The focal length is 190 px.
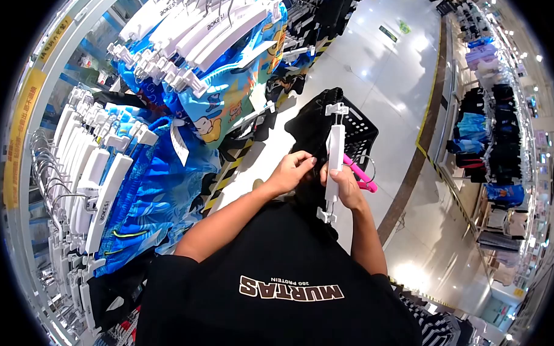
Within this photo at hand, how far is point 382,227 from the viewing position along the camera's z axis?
67.37 inches

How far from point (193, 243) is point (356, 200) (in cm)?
34.5

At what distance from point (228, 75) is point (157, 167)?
21.0 centimetres

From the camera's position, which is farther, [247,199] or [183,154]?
[247,199]

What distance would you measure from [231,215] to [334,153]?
24.5 centimetres

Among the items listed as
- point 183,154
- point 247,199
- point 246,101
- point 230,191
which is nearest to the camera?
point 183,154

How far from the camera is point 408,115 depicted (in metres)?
1.789

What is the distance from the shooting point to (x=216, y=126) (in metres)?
0.379

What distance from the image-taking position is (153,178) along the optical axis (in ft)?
0.977

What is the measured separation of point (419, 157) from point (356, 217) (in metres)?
2.179

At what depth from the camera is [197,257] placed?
30.7 centimetres

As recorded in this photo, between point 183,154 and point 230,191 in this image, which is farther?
point 230,191

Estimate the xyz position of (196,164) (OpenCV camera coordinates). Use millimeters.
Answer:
(-207, -25, 450)

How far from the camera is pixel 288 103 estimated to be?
159.1 centimetres

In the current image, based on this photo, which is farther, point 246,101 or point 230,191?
point 230,191

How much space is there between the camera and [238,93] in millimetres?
366

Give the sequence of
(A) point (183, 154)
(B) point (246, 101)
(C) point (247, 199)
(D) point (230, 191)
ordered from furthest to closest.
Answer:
(D) point (230, 191), (B) point (246, 101), (C) point (247, 199), (A) point (183, 154)

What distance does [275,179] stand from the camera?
0.386 metres

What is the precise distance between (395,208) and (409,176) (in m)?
0.423

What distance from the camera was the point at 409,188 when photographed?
176.0 centimetres

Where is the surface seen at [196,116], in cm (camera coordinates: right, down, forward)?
(-14.2, -9.9, 29.5)

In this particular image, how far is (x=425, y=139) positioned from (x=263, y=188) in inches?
97.48

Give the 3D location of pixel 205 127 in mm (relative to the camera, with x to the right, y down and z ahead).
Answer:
(-140, -88, 336)
